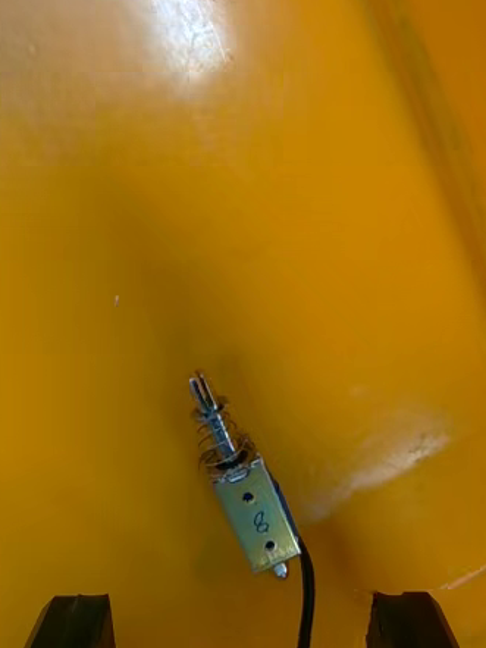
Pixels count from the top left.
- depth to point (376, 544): 6.6 inches
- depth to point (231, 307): 5.5 inches
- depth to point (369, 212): 5.5 inches
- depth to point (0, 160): 4.8 inches
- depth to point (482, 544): 6.9 inches
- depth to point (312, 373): 5.8 inches
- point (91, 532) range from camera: 5.9 inches
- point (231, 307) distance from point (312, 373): 1.1 inches
